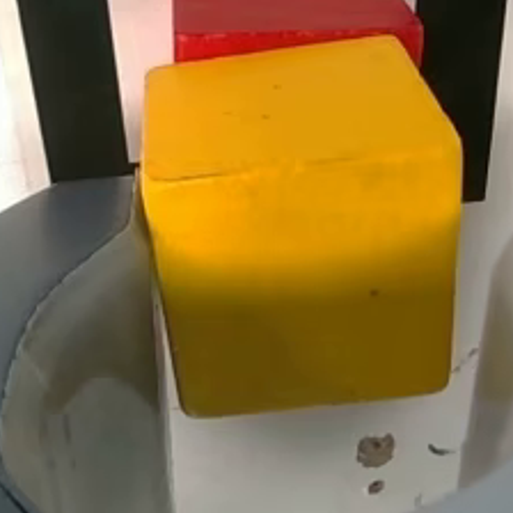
Q1. Check whether the yellow cube at (298,170) measures more than 8 cm from side to side. Reply YES or NO.
A1. NO

Q2. Determine the length of the yellow cube at (298,170).
A2. 5.4 cm

Q3. What depth does the camera see the red cube at (232,5) at?
A3. 15.3 cm

Q4. I'm wondering how far the yellow cube at (298,170) is from the red cube at (232,5).
A4. 5.5 cm

